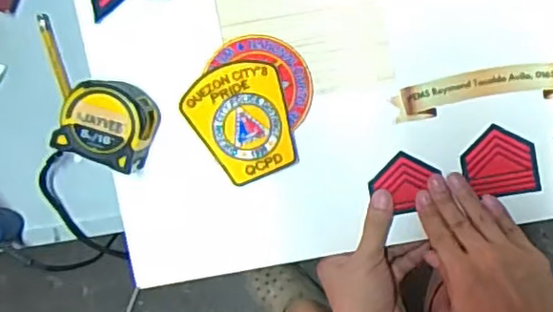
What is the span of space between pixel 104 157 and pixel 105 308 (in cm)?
90.9

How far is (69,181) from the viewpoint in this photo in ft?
1.954

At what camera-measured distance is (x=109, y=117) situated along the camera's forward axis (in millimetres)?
535

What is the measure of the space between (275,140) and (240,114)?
36 mm

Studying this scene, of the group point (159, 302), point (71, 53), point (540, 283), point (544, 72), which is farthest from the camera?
point (159, 302)

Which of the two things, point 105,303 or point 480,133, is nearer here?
point 480,133

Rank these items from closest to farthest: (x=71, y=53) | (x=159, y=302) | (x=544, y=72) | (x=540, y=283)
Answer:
(x=540, y=283), (x=544, y=72), (x=71, y=53), (x=159, y=302)

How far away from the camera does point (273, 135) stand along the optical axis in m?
0.547

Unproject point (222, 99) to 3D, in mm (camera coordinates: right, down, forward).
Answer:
(-42, -48, 553)

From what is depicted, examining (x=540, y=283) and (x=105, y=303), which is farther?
(x=105, y=303)

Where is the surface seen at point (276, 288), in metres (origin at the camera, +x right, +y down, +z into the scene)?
(0.007, 0.261, 1.251)

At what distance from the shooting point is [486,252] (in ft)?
1.517

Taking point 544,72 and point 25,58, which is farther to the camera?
point 25,58

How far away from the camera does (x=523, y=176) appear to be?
0.506m

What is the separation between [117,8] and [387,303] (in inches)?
13.15

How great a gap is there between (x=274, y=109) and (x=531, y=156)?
0.224 metres

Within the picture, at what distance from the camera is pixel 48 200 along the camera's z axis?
1.935ft

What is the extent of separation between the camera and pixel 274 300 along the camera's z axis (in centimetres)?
126.1

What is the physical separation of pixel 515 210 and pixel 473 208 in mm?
42

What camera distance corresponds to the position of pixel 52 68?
0.588m

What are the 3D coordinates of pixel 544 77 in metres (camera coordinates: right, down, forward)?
(0.227, -0.067, 0.498)

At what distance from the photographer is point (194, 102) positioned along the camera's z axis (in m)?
0.550

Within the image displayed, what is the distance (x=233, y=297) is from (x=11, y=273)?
1.402ft
